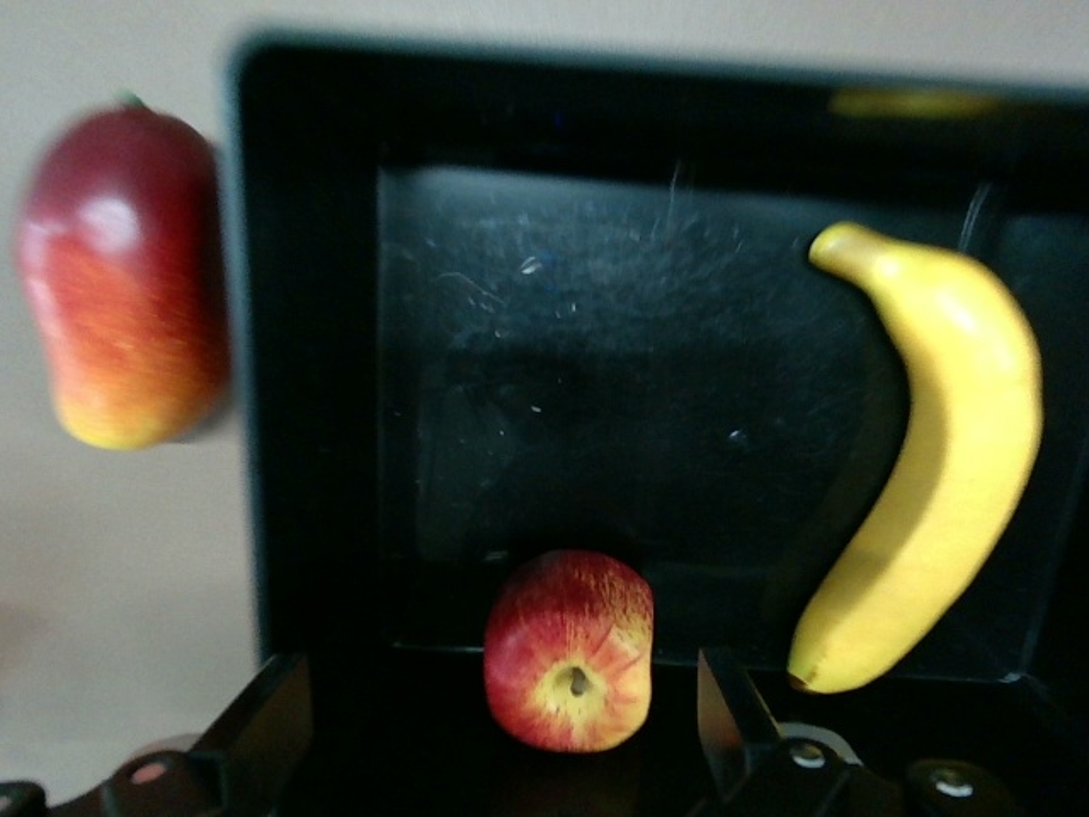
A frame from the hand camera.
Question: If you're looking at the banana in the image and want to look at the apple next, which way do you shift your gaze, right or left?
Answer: left

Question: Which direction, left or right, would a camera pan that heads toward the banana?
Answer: right

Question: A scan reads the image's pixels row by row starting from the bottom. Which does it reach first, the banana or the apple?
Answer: the apple

